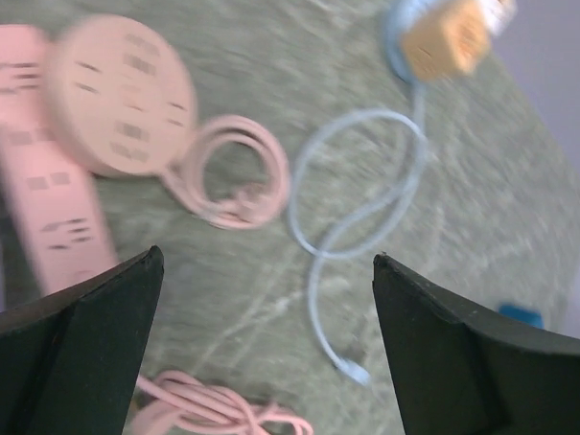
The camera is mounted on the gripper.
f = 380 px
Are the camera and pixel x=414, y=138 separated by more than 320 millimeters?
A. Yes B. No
A.
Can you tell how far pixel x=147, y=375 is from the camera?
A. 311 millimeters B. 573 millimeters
A.
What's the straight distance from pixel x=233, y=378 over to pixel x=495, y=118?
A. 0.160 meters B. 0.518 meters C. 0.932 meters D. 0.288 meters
B.
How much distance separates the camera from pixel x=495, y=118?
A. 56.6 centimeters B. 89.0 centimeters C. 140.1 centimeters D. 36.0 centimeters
A.
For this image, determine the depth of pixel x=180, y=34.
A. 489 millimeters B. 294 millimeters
B.
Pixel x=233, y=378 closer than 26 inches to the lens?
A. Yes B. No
A.
